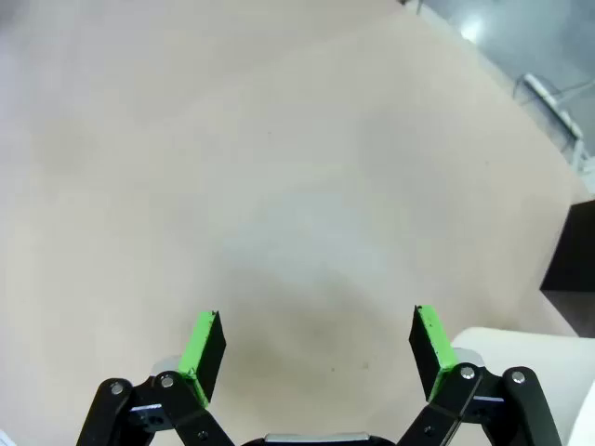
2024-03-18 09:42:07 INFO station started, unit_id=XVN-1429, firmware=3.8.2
Query: Given the black box at pixel (572, 252) and the spot at (13, 235), return the one farther from the camera. Reply in plain English.
Result: That's the black box at pixel (572, 252).
Query: please estimate depth for the spot at (268, 36)
[meters] Reply in plain English.
Result: It's roughly 0.269 m from the lens.
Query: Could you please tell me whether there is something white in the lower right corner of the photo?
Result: Yes, there is a smooth white object with a rounded corner there.
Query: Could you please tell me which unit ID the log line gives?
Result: XVN-1429
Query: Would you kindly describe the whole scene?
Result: The photo looks down on a mostly empty, pale beige surface, with an open gripper reaching in from the bottom edge. A dark, boxy object and a smooth white object sit along the right side. Beyond the surface, a grey floor shows in the upper right corner.
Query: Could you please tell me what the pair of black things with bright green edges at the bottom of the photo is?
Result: They appear to be the two fingers of a gripper.
